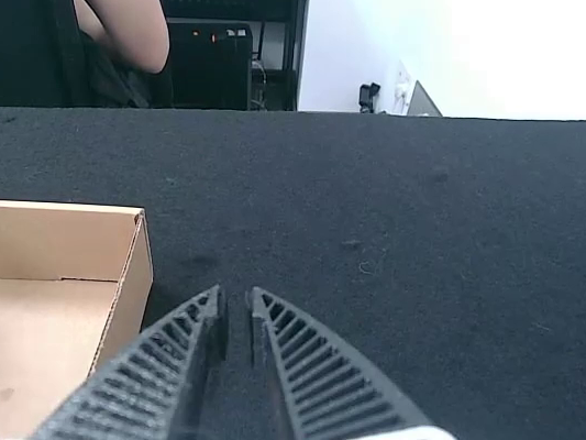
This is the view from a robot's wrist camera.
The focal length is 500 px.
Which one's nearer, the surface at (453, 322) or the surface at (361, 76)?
surface at (453, 322)
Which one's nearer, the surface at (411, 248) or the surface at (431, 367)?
surface at (431, 367)
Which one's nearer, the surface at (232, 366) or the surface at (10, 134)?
surface at (232, 366)
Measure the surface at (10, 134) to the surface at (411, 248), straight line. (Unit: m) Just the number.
0.298
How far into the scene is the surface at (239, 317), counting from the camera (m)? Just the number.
0.253
